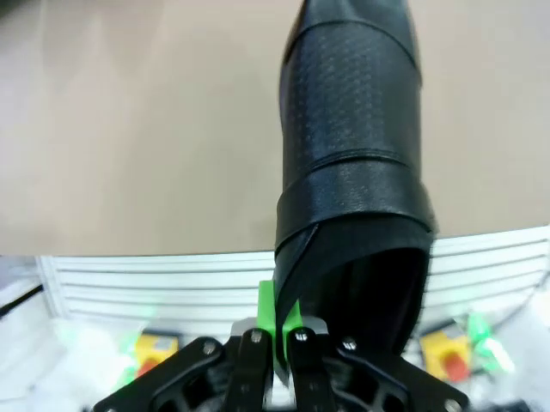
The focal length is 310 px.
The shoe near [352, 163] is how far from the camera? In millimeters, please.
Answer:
roughly 108 millimetres
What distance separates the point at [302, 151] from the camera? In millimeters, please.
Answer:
roughly 121 millimetres
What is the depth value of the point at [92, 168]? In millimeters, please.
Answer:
roughly 308 millimetres
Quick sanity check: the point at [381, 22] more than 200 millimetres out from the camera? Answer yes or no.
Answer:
no
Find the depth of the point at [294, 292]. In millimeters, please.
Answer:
roughly 112 millimetres
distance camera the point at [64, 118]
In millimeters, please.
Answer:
roughly 297 millimetres
